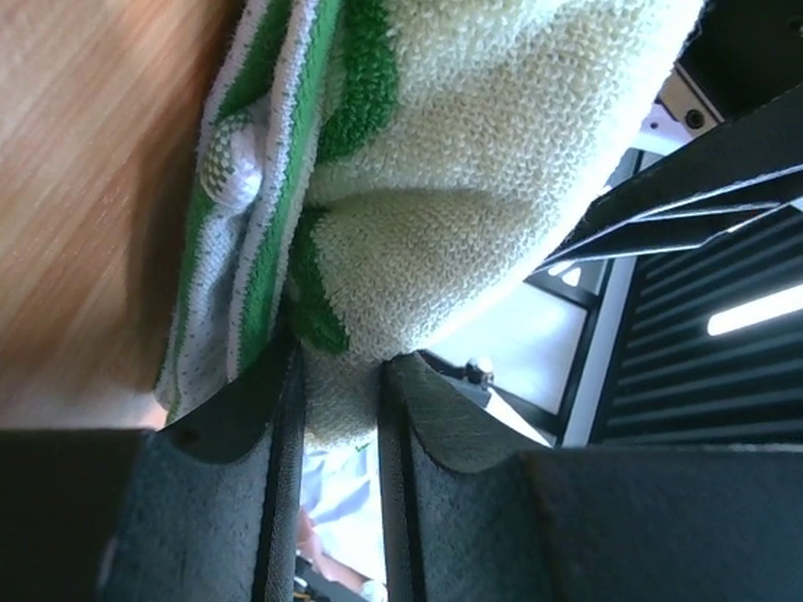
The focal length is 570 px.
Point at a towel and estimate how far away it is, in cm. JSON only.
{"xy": [470, 67], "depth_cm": 8.7}
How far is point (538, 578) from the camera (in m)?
0.04
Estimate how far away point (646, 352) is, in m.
1.81
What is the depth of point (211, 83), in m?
0.09
